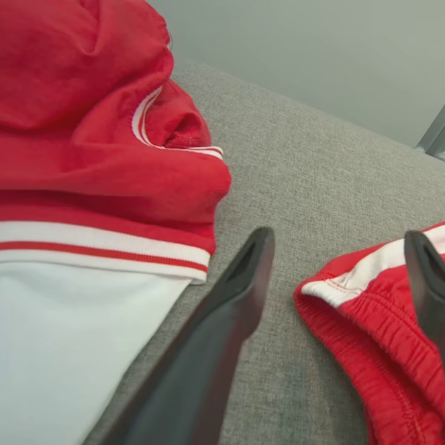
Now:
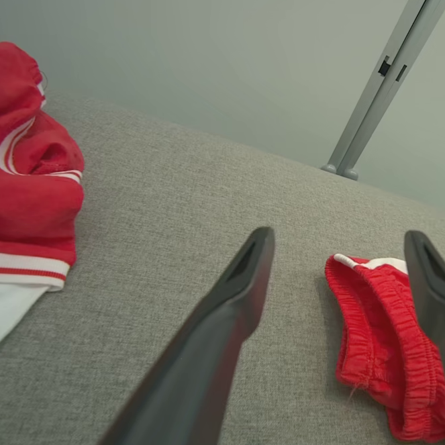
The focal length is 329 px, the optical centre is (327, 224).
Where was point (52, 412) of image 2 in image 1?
hidden
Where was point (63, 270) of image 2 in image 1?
[204, 260]
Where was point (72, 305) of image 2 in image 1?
hidden
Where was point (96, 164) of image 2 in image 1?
[222, 138]
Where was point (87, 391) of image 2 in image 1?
[237, 409]
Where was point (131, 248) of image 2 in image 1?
hidden
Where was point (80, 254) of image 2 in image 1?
[218, 241]
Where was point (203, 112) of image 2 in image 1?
[296, 84]
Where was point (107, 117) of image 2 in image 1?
[224, 86]
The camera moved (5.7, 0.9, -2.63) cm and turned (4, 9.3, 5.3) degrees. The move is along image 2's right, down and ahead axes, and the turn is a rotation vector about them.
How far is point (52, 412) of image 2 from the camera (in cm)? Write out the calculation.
Match in image 1: hidden, so can't triangulate
Estimated depth ≈ 12.5 cm
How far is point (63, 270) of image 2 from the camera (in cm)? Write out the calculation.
Match in image 1: (204, 260)
Lens distortion: too large to triangulate
Estimated depth ≈ 15.9 cm
